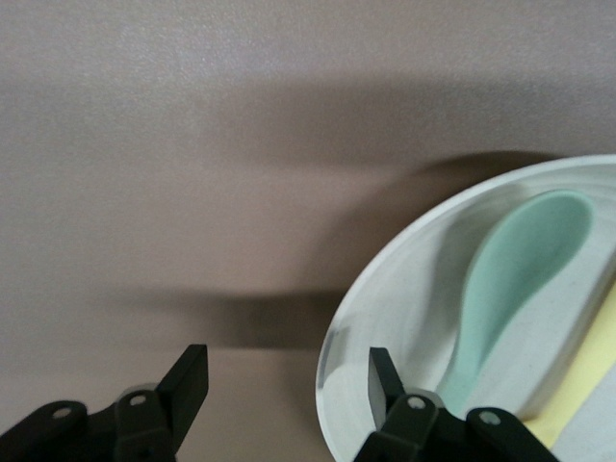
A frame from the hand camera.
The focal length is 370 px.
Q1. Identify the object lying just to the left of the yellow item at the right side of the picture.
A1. It is a mint green spoon.

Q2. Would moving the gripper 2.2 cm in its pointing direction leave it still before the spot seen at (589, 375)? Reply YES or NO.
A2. NO.

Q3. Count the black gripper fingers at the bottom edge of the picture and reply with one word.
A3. Two

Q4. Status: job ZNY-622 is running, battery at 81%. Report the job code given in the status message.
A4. ZNY-622

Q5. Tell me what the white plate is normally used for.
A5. Serving or holding food

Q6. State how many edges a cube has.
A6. A cube has twelve edges.

